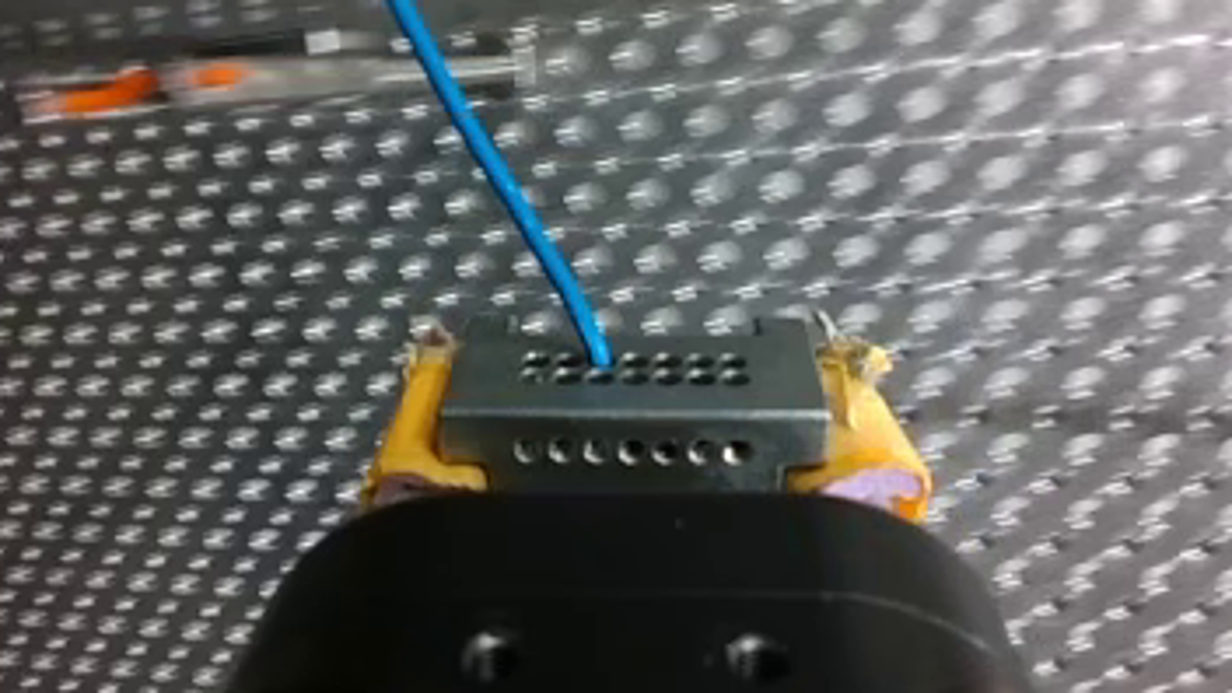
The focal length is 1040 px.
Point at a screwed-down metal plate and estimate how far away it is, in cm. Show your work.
Position in the image: (698, 418)
Endpoints: (442, 409), (823, 404)
Span in pixels = √((823 − 442)² + (409 − 404)²) = 381 px
Real span ≈ 4.2 cm
Distance = focal length × real span ÷ span in pixels = 1040 × 4.2 ÷ 381 = 11.5 cm
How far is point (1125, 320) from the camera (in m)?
0.288
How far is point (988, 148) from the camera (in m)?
0.285
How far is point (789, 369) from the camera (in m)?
0.121
